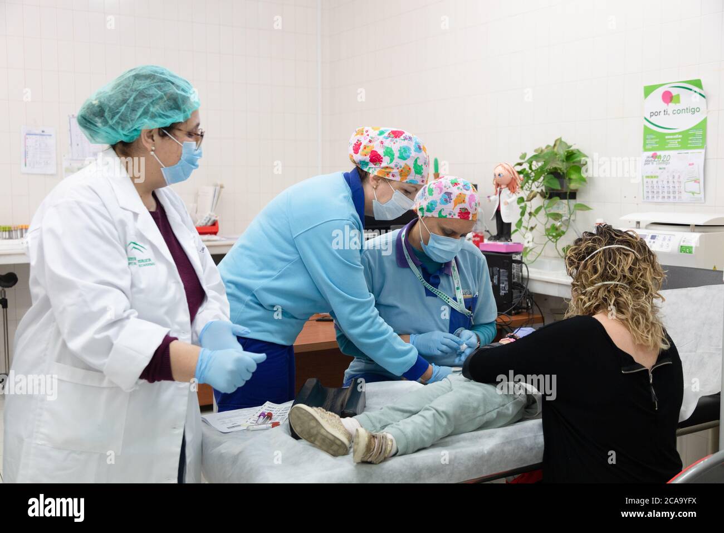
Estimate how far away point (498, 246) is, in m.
3.86
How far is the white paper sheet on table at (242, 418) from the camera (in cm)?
200.0
